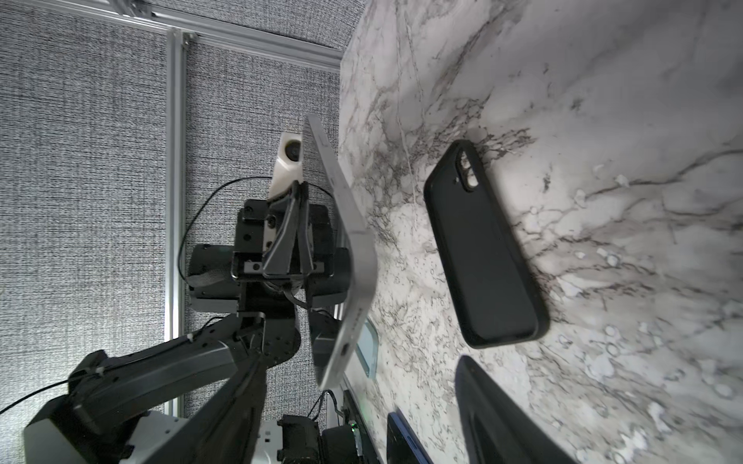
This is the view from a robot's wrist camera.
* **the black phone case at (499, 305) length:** 153 mm
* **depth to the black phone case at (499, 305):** 188 mm
